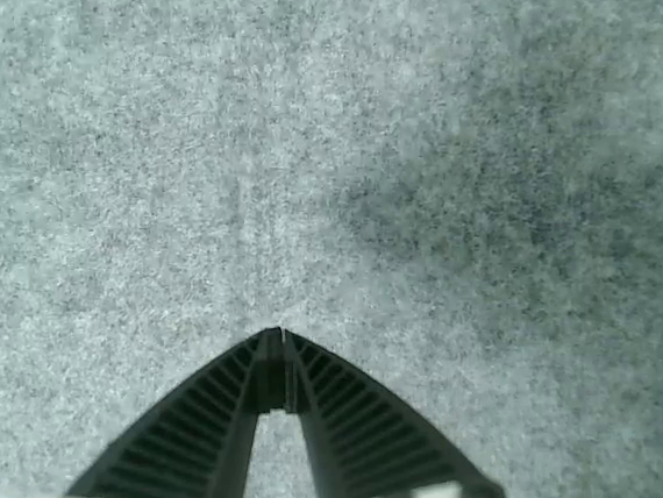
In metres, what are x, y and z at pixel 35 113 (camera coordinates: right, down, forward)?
(-0.106, -0.048, 0.186)

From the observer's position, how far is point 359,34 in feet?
0.563

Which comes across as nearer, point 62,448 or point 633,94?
point 633,94

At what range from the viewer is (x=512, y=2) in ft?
0.544

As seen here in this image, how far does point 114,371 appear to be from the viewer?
18.9cm

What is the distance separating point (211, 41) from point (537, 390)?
15.8 centimetres

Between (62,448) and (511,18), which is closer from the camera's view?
(511,18)

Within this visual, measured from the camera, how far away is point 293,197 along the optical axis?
0.178m

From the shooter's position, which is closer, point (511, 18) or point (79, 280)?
point (511, 18)

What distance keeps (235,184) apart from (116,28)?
2.66 inches

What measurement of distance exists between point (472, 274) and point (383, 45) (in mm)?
79

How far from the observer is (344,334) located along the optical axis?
7.04 inches

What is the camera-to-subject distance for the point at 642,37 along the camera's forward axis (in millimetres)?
162

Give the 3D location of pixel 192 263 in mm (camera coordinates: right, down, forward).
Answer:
(-49, 5, 183)

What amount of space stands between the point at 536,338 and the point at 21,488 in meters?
0.196

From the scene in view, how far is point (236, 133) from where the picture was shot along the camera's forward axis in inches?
7.03

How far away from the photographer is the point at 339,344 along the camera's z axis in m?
0.179

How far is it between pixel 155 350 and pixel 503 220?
128mm

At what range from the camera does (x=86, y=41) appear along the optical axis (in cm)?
18.2

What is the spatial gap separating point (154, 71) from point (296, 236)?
75 millimetres

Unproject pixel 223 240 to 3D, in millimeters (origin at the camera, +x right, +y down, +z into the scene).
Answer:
(-37, -3, 181)
